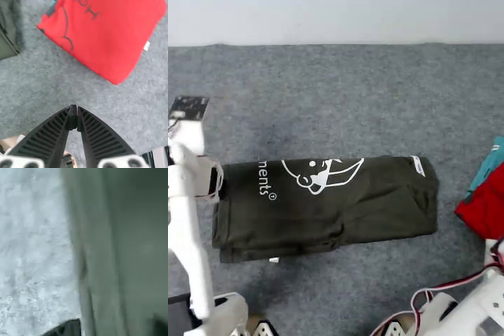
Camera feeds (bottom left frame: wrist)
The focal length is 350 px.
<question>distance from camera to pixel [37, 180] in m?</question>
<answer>~0.176 meters</answer>
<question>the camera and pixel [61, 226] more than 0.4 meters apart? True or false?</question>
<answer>false</answer>
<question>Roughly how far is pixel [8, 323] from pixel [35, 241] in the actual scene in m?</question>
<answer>~0.046 meters</answer>
